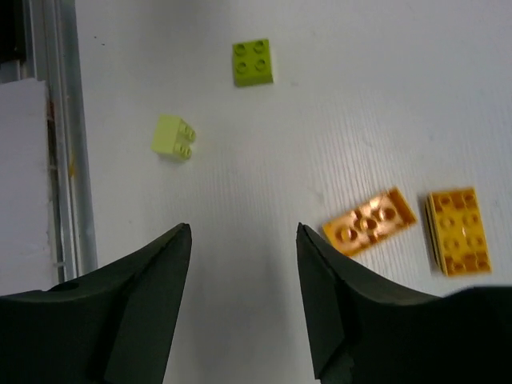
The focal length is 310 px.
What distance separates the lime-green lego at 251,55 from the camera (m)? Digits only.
0.259
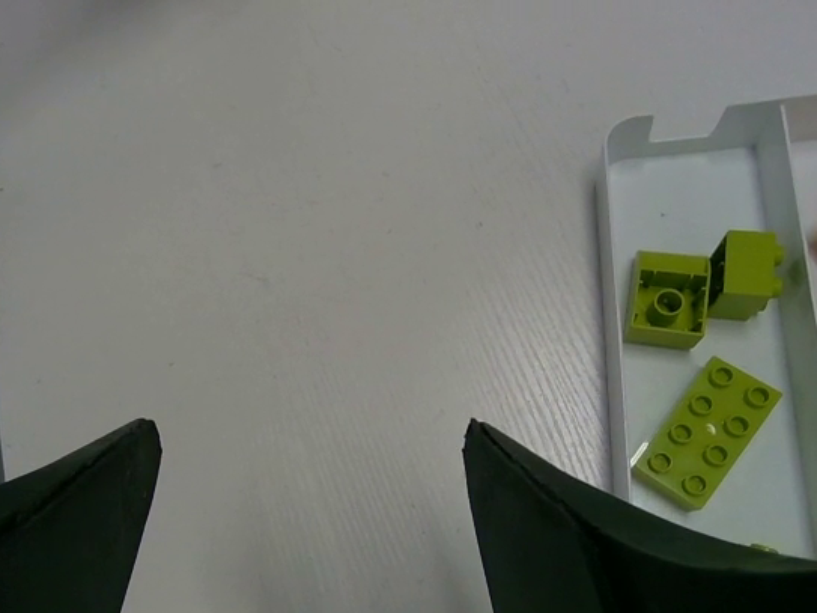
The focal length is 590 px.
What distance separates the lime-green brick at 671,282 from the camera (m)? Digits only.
0.287
